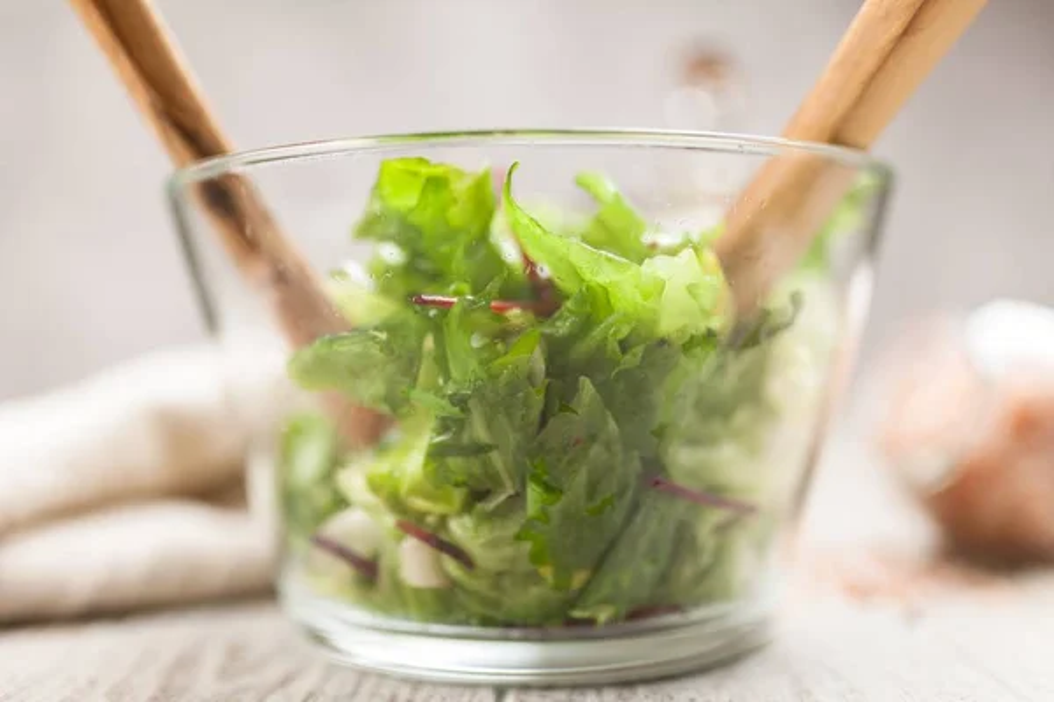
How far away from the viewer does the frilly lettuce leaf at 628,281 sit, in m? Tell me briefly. Around 0.43 m.
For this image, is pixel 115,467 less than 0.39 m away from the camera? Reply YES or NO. NO
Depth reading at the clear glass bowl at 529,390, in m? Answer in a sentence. I'd estimate 0.44 m.
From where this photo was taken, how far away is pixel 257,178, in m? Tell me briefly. Depth: 0.49 m.
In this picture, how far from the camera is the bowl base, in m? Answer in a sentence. That's 0.46 m.
